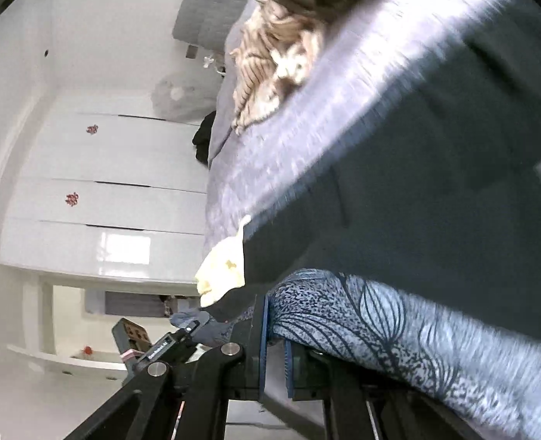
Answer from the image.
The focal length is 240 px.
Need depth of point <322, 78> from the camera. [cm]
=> 36.6 cm.
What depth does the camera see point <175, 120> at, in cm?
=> 205.7 cm.
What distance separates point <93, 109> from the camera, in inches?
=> 67.4 in.
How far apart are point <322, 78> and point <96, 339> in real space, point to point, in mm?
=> 4052 mm.
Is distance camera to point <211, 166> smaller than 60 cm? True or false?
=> False.
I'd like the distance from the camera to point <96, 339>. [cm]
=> 255.3 cm.
